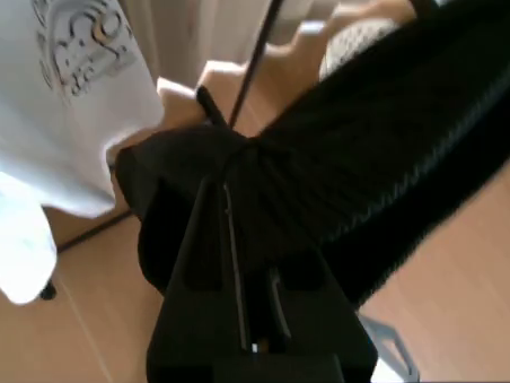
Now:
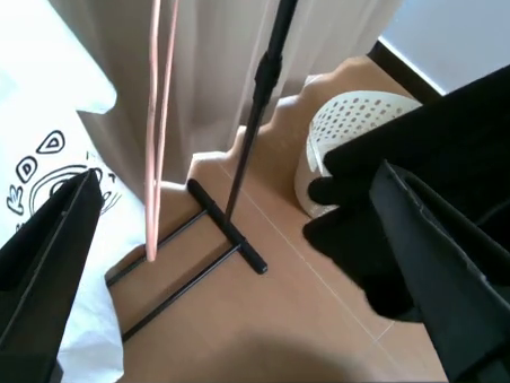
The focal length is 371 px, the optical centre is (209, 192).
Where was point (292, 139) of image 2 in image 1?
[309, 67]
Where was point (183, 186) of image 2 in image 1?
[192, 93]
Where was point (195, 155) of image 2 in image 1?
[210, 62]
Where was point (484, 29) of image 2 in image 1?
out of view
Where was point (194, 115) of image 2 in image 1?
[216, 16]
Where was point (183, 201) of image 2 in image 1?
[190, 107]
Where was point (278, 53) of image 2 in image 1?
out of view
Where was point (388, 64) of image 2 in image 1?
[423, 8]
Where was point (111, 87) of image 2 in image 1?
out of view
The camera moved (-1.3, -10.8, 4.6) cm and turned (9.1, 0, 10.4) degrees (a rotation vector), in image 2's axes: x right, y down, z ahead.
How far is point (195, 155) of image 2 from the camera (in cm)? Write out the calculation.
Same point in image 1: (210, 62)
Lens distortion: small
With the camera's turn undone = (210, 62) rotated by (-9.1, 0, -10.4) degrees = (193, 127)
Parallax in y = 127 − 155 = -28 px
Pixels from centre = 127 − 192 = -65 px
Depth = (focal length × move down − pixels from centre × move ahead) / parallax = (371 × (-10.8) − (-65) × 4.6) / (-28) = (-4006.8 − (-299)) / (-28) = -3707.8 / (-28) = 132.4 cm
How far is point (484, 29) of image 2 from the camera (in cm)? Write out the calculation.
Same point in image 1: out of view, so can't triangulate
Depth by eye ≈ 117.9 cm
